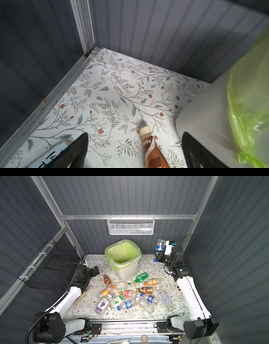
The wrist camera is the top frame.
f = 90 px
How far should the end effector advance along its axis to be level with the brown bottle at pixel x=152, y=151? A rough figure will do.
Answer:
7 centimeters in the pointing direction.
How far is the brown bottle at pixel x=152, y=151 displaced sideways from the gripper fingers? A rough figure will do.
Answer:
Maybe 5 centimeters to the right.
